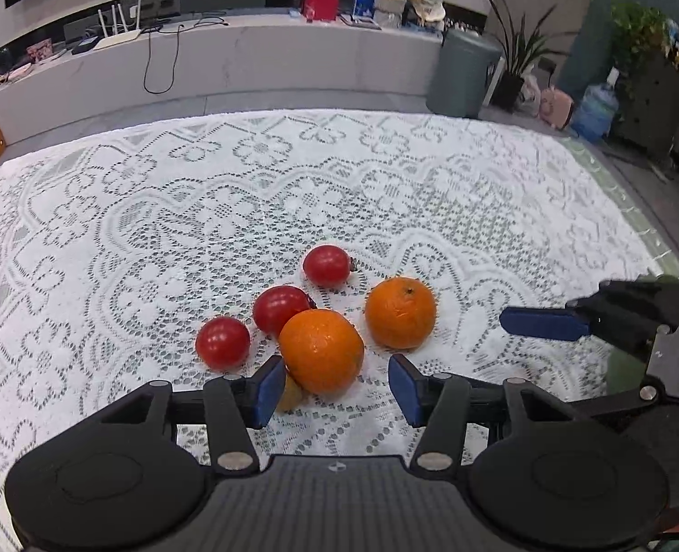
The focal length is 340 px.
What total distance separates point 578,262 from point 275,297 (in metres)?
0.313

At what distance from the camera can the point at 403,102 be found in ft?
4.521

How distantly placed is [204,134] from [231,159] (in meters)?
0.064

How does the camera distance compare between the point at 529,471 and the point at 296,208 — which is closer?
the point at 529,471

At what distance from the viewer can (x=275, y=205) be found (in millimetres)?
278

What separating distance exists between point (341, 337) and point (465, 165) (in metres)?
0.289

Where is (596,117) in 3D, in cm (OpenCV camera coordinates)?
(170.7, -106.1, 159.3)

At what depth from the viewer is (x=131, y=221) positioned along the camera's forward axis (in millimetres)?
245

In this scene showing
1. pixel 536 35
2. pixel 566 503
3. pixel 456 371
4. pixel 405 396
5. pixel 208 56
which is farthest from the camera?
pixel 536 35

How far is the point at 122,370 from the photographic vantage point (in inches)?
6.91

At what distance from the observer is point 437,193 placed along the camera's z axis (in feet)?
1.050

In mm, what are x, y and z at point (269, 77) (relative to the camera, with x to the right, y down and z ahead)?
(-287, -825, 1216)

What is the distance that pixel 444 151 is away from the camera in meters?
0.373

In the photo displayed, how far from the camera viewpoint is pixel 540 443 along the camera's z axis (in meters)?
0.057

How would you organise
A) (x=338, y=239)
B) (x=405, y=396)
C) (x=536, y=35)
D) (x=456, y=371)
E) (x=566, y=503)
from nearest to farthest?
(x=566, y=503), (x=405, y=396), (x=456, y=371), (x=338, y=239), (x=536, y=35)

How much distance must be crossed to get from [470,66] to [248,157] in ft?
4.141

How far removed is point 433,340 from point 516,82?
191.2 centimetres

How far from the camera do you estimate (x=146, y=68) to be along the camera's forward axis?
998mm

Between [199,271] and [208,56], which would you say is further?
[208,56]

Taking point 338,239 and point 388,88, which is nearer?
point 338,239

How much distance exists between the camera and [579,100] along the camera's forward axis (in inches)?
69.56

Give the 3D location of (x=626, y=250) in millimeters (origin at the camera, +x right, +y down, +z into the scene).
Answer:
(391, -37, 338)

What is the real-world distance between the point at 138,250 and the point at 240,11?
1541 millimetres
